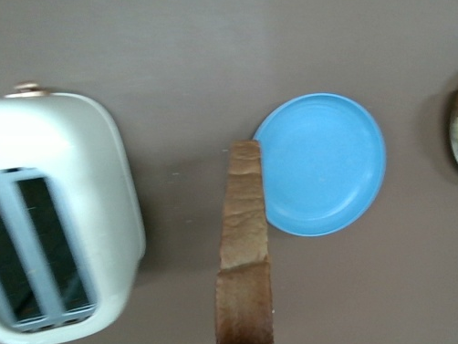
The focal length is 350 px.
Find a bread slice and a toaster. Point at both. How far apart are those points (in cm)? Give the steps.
Bread slice: pixel (244, 319), depth ≈ 12.1 cm
Toaster: pixel (61, 238), depth ≈ 32.4 cm
Offset across the image ≈ 18.5 cm
Depth offset = 32.4 - 12.1 = 20.3 cm
Total distance = sqrt(offset across the image^2 + depth offset^2) = sqrt(18.5^2 + 20.3^2) = 27.5 cm
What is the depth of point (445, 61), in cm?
50.6
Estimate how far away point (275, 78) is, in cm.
45.7
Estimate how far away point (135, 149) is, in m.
0.45
